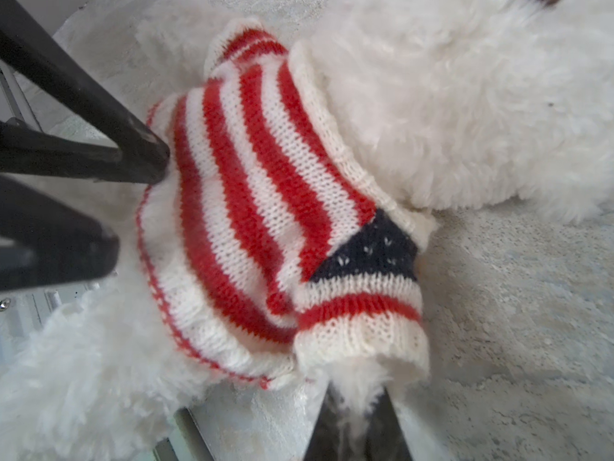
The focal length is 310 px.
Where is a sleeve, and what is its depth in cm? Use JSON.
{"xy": [358, 302], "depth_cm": 8.8}
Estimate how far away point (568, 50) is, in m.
0.096
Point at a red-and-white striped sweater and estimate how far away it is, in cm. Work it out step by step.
Location: (279, 246)
Endpoints: (143, 198), (404, 209)
Apparent span = √((404 − 143)² + (209 − 198)²) = 261 px
Physical span ≈ 9.2 cm
Depth = focal length × physical span / apparent span = 310 × 9.2 / 261 = 10.9 cm
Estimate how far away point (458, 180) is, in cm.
11.8
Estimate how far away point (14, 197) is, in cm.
6.2
